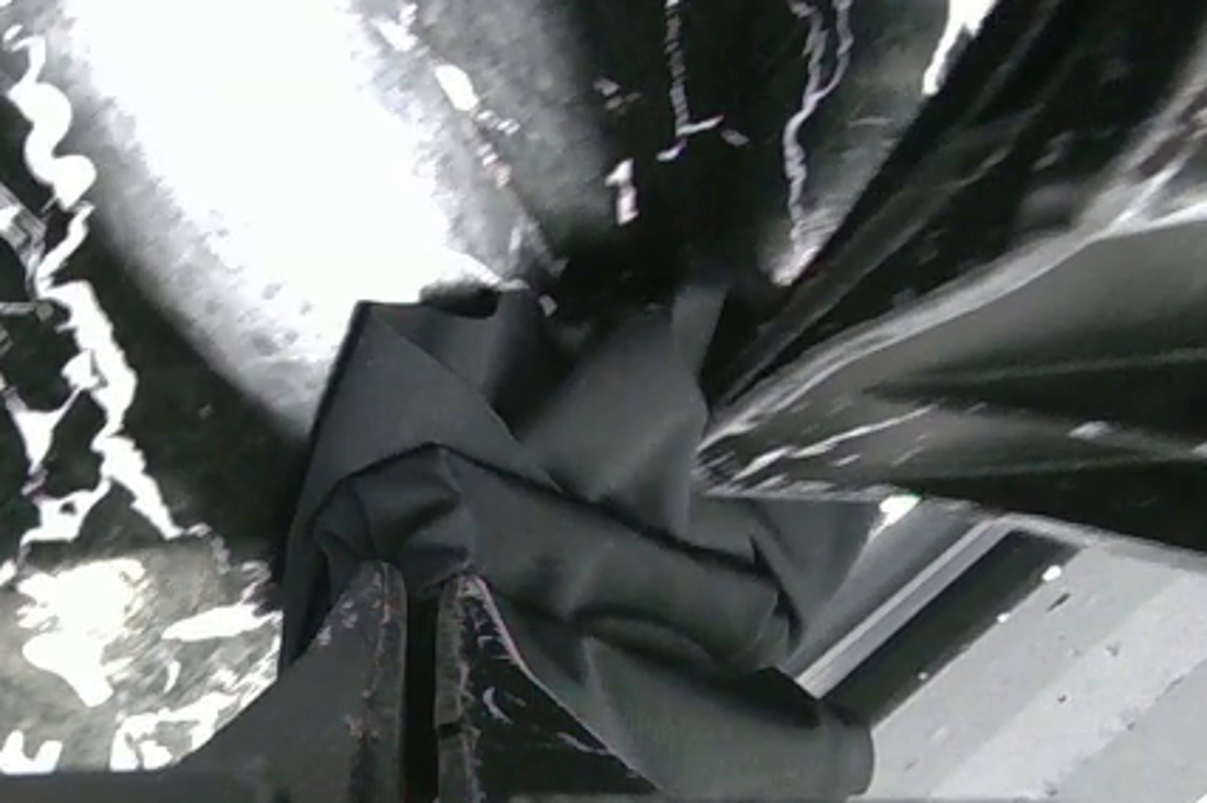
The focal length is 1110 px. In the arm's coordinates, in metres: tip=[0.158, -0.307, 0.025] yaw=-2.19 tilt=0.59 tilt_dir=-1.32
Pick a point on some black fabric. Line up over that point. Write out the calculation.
Black fabric: at (501, 442)
Where the gripper would land: (393, 539)
Error right in the image ≈ 0.013 m
Error up in the image ≈ 0.016 m
Image right, in the arm's axes = (cos(yaw), sin(yaw)) = (cos(-2.19), sin(-2.19)) = (-0.580, -0.814)
Image up, in the arm's axes = (-sin(yaw), cos(yaw)) = (0.814, -0.580)
Move = error right * image right + error up * image up = 0.013 * (-0.580, -0.814) + 0.016 * (0.814, -0.580) = (0.005, -0.020) m
Target = tip + move = (0.158, -0.307) + (0.005, -0.020) = (0.163, -0.327) m
Length of the move = sqrt(0.005^2 + (-0.020)^2) = 0.021 m
Lined up before the move (within 0.02 m)? 0.021 >= 0.02, so no
